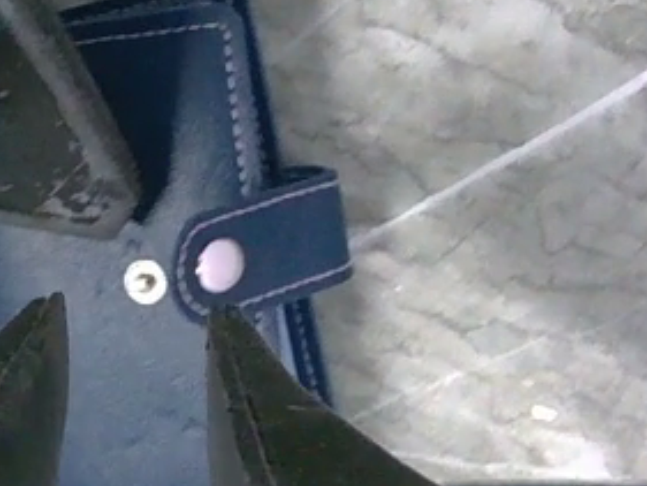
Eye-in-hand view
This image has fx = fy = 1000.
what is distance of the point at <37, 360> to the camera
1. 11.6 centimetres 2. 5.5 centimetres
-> 1.
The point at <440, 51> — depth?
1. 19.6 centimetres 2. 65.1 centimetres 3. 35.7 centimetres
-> 1.
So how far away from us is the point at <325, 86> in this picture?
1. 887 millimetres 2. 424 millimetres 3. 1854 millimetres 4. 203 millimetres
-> 4.
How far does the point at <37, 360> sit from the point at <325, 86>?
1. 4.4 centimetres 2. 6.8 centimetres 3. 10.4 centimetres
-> 3.
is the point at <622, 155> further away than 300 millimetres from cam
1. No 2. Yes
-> 1.
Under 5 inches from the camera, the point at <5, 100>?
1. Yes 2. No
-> 2.
